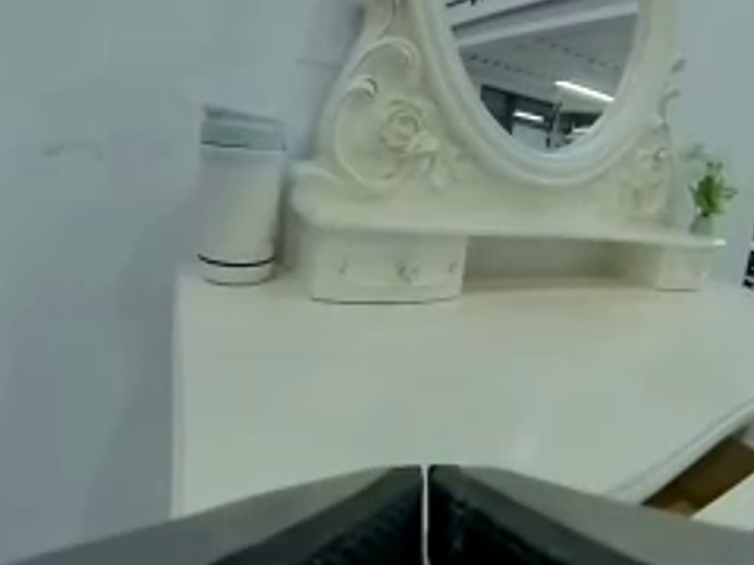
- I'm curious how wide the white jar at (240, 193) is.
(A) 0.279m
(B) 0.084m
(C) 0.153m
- B
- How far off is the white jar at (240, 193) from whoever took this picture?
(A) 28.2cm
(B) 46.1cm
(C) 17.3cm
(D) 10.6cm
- B
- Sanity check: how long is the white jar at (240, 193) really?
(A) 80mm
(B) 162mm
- B
